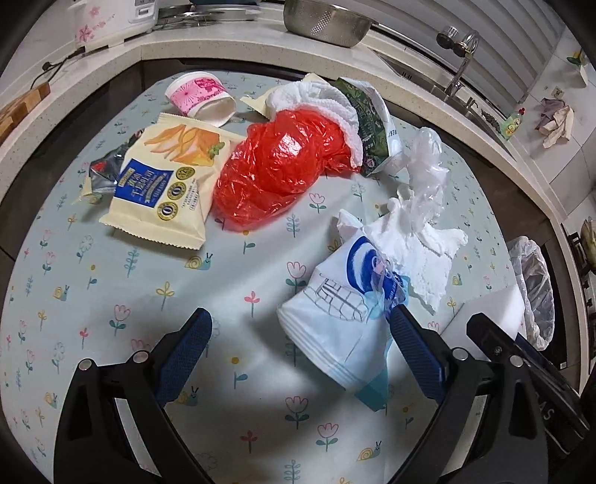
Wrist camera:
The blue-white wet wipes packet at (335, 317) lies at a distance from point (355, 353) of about 2.3 cm.
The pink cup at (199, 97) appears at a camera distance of 20.9 cm.
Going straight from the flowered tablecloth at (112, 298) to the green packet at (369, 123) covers 29.4 cm.
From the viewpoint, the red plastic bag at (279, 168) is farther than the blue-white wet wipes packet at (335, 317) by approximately 4.7 cm.
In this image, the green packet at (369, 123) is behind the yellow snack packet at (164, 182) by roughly 7.1 cm.
